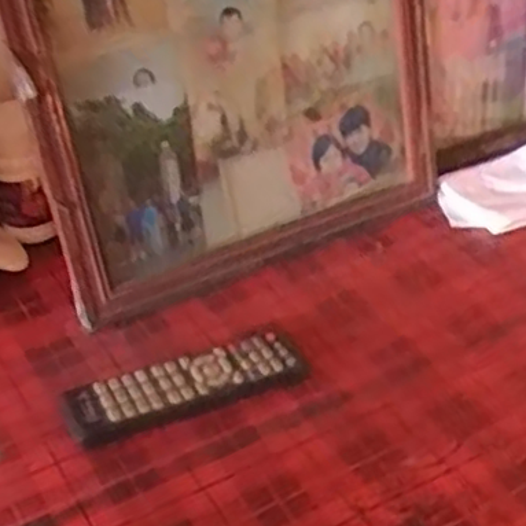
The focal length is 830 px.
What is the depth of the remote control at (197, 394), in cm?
60.9
